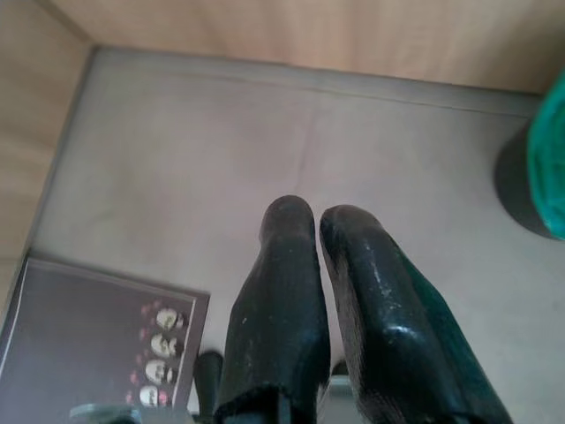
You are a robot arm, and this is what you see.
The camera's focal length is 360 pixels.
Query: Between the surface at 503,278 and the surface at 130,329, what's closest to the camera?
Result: The surface at 503,278
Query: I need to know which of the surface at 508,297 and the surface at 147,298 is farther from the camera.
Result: The surface at 147,298
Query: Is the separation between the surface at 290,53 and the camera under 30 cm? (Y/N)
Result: N
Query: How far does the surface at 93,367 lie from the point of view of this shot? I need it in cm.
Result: 70 cm
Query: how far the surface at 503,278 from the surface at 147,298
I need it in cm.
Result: 65 cm
